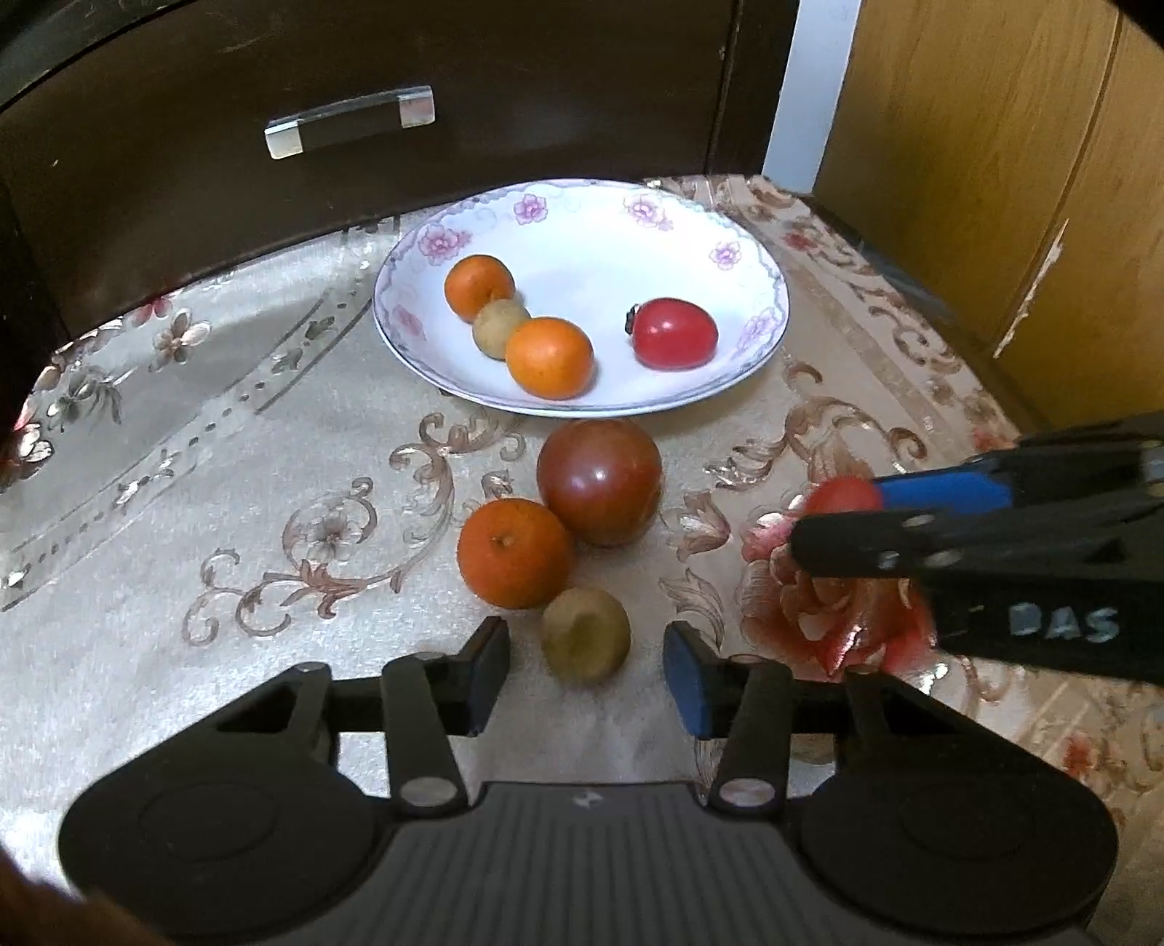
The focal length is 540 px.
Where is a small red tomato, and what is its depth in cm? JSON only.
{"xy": [841, 497], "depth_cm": 15.2}
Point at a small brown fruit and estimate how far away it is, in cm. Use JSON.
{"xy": [584, 635], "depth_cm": 15.0}
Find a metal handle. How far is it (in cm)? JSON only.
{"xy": [350, 121], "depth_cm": 20.7}
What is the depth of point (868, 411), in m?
0.228
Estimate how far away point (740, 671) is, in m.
0.106
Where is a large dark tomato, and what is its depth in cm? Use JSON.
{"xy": [599, 471], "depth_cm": 16.4}
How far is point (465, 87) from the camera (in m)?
0.227
